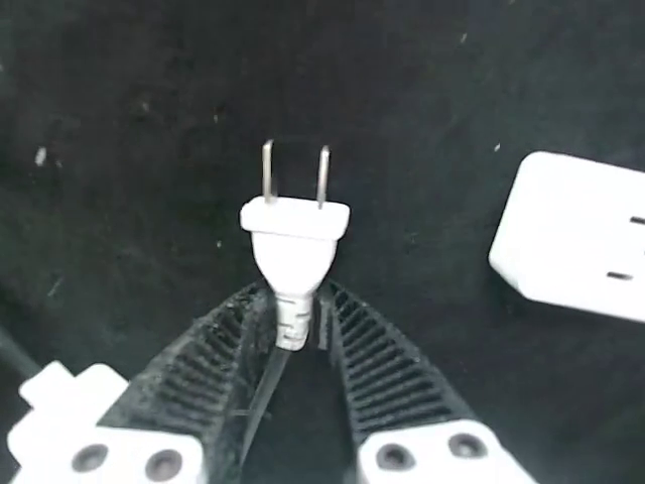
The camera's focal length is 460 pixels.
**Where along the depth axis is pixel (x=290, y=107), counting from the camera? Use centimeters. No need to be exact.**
10

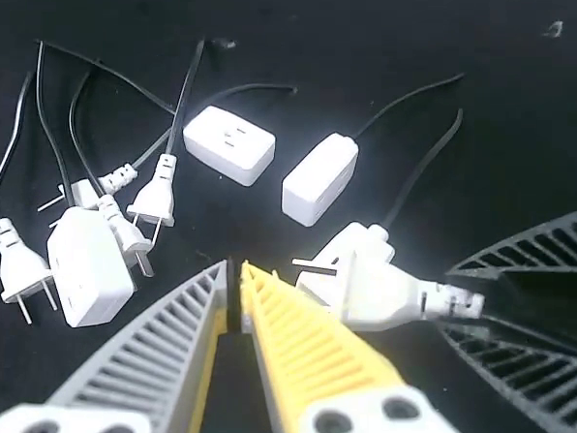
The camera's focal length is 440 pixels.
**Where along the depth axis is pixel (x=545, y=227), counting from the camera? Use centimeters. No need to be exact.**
11

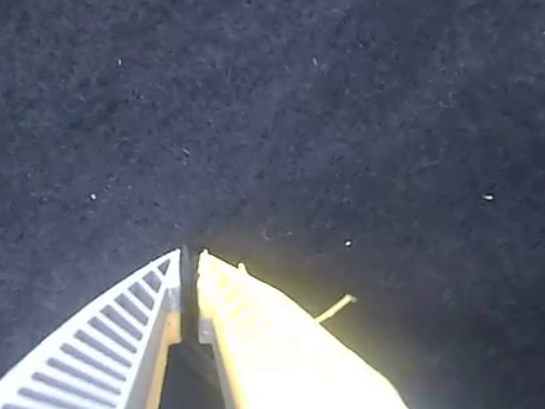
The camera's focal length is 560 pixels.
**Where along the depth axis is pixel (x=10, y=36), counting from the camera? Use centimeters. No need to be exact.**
12

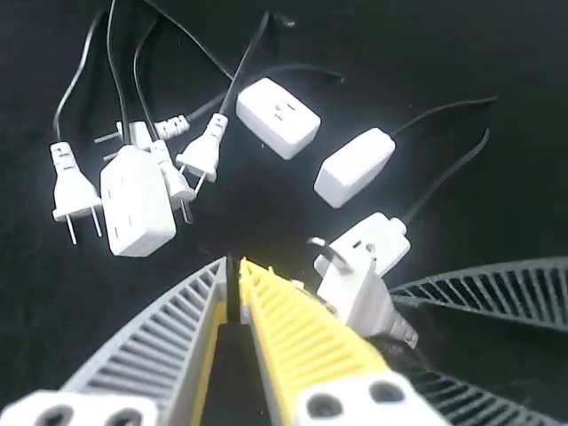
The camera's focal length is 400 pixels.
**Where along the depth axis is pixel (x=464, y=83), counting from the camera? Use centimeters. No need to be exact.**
31

